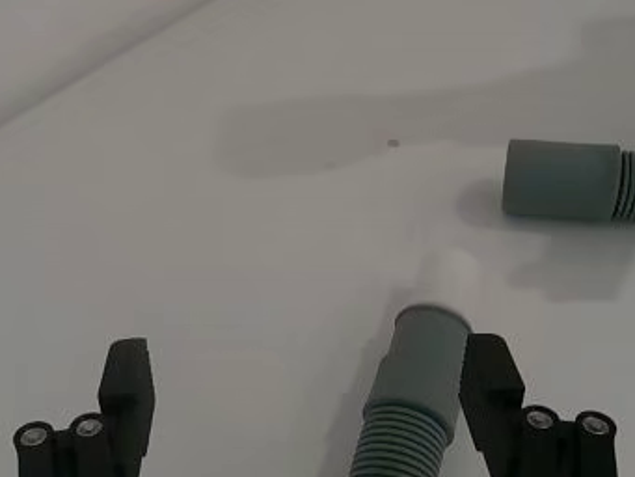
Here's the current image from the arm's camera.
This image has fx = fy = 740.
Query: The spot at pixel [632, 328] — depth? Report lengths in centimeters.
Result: It's roughly 25.0 centimeters from the lens.
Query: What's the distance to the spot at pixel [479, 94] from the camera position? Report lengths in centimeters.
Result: Close to 34.8 centimeters.
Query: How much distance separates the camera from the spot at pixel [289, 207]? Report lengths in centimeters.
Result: I'd estimate 29.6 centimeters.
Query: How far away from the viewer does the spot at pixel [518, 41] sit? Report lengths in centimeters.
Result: I'd estimate 37.7 centimeters.
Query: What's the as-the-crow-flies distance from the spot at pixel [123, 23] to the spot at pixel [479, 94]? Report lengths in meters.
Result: About 0.198 meters.
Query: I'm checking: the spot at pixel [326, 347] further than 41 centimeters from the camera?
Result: nope
